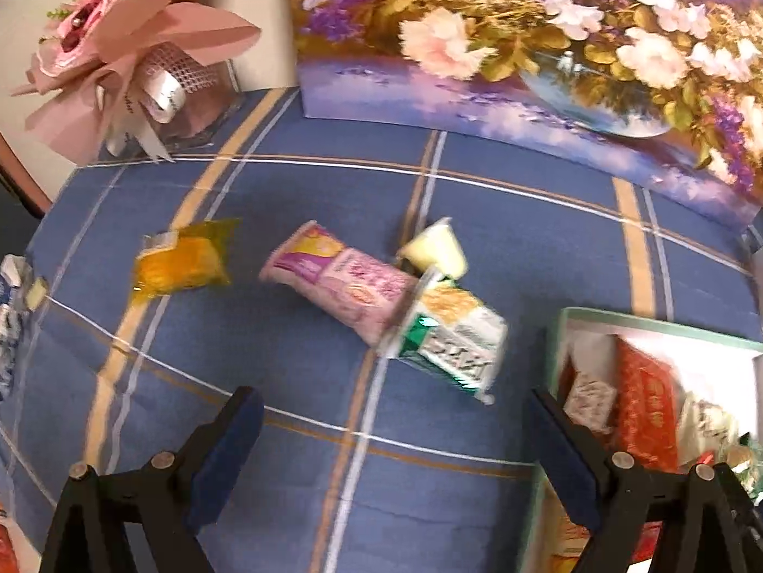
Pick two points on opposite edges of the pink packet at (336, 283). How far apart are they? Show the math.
Physical span: about 4.5 cm
Edges: (321, 308), (357, 250)
Span in pixels = sqrt((357 - 321)^2 + (308 - 250)^2) = 68 px
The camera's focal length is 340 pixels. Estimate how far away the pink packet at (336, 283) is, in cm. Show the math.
Depth = focal length * physical span / span in pixels = 340 * 4.5 / 68 = 22.5 cm
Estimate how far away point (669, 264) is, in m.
0.240
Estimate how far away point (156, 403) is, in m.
0.210
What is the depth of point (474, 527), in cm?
17.0
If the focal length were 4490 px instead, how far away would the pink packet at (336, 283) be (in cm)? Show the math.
Depth = focal length * physical span / span in pixels = 4490 * 4.5 / 68 = 297.1 cm
